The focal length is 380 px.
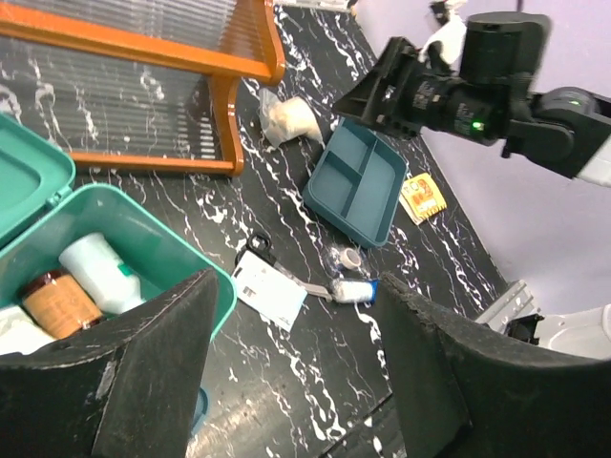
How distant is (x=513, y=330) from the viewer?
1.764 ft

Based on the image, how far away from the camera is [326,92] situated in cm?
69.8

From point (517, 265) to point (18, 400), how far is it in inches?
35.33

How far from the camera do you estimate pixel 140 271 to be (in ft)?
1.309

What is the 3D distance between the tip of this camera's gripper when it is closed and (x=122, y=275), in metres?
0.267

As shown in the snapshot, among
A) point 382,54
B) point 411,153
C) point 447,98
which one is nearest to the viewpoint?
point 447,98

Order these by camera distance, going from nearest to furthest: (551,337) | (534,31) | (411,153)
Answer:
(534,31) → (551,337) → (411,153)

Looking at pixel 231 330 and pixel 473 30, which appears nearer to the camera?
pixel 473 30

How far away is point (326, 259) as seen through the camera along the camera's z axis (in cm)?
54.4

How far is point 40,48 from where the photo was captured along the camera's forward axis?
0.447 m

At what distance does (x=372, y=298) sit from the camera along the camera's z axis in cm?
53.6

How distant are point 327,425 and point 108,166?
0.401 metres

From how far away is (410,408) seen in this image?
0.103m

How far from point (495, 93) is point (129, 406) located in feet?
1.321

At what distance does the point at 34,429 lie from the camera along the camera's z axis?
5.4cm

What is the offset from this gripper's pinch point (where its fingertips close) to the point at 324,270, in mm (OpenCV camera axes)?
(38, 37, 390)

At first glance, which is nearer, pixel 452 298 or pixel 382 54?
pixel 382 54

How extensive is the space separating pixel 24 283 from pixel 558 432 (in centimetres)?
38.7

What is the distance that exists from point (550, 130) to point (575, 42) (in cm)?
43.6

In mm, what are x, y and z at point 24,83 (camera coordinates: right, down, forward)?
(-313, -169, 421)

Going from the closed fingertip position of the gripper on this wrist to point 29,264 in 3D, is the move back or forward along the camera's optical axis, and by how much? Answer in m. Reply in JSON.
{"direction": "forward", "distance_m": 0.152}

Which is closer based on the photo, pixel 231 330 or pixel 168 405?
pixel 168 405

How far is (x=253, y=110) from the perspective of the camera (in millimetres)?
586

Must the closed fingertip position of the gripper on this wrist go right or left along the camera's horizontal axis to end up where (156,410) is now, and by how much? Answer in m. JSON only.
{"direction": "left", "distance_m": 0.033}

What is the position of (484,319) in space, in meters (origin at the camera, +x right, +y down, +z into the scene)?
(0.343, 0.162, 0.686)

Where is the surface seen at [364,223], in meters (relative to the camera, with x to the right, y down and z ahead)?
(0.107, -0.013, 0.614)

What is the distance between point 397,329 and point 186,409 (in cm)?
6.9
